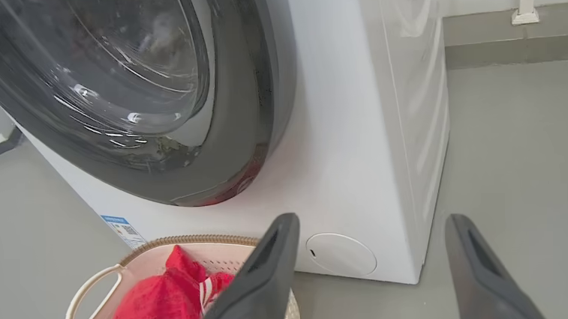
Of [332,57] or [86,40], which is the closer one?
[332,57]

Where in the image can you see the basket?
(88, 290)

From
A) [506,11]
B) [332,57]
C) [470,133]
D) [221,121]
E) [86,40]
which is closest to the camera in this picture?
[332,57]

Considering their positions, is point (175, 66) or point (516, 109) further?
point (516, 109)

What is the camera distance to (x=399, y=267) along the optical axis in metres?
0.456

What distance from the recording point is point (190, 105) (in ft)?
1.365

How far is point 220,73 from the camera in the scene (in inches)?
13.31

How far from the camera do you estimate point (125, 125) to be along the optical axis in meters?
0.496

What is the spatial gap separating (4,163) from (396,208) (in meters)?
1.560

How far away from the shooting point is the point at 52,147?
0.552m

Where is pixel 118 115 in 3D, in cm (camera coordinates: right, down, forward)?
(-20.2, -5.5, 50.9)

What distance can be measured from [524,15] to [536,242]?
62.4 cm

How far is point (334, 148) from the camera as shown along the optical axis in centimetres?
37.5

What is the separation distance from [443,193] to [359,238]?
0.241 m

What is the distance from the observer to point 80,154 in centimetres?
53.5

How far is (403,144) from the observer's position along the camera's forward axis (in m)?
0.385

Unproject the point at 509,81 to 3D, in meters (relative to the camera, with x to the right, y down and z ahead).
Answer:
(0.528, -0.187, 0.784)

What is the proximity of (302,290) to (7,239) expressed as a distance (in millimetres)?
840
